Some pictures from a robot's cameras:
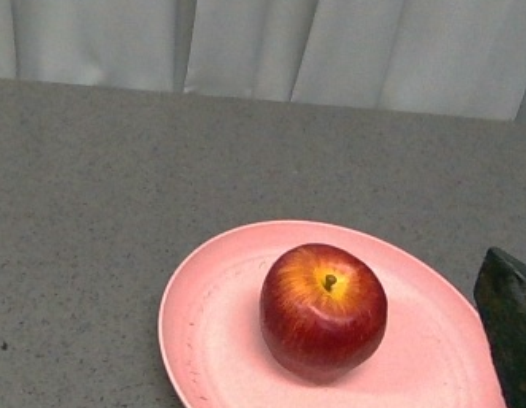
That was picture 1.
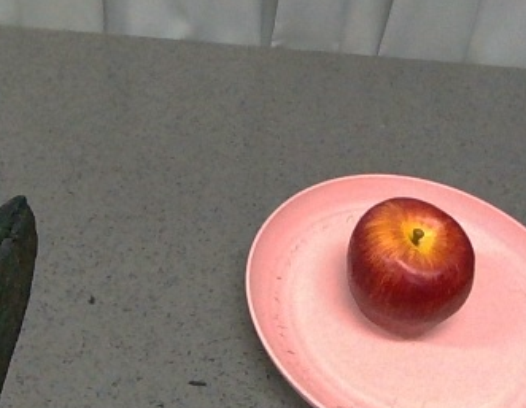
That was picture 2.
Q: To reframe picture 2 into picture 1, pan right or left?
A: Right
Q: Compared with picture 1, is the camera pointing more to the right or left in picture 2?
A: Left
